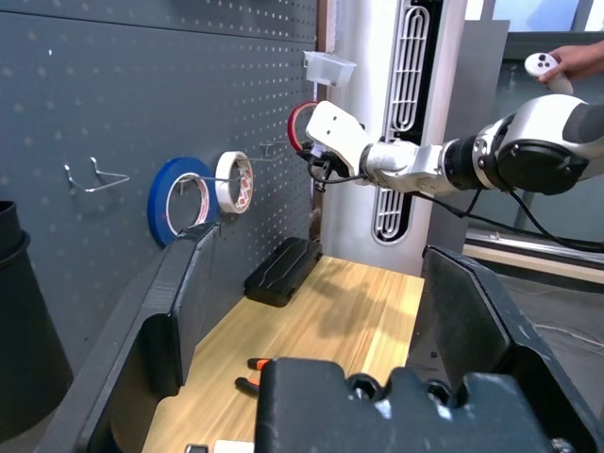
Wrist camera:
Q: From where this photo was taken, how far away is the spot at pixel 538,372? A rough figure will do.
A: around 0.08 meters
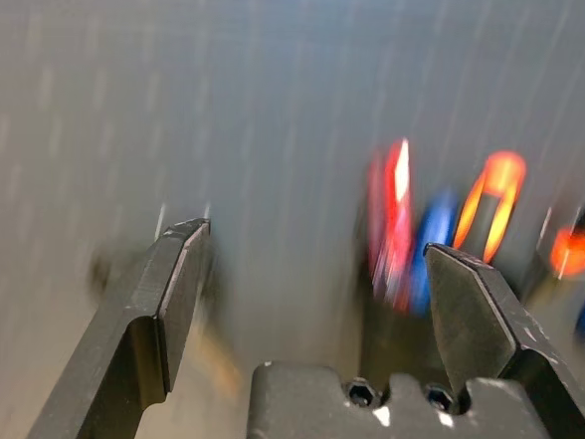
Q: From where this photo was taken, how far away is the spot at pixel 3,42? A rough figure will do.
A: around 0.18 meters
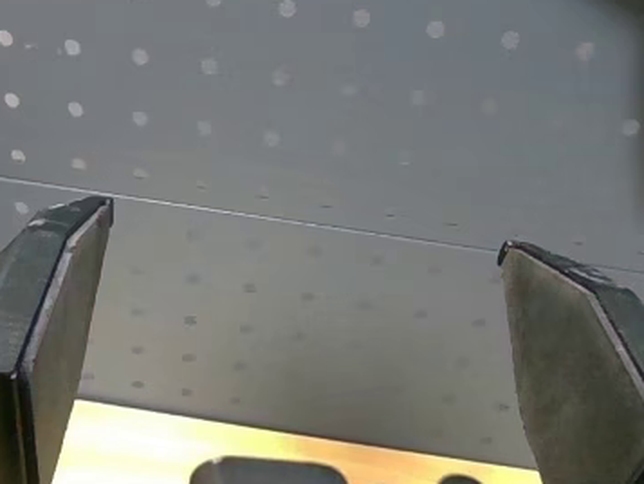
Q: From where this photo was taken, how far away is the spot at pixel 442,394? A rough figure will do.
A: around 0.30 meters
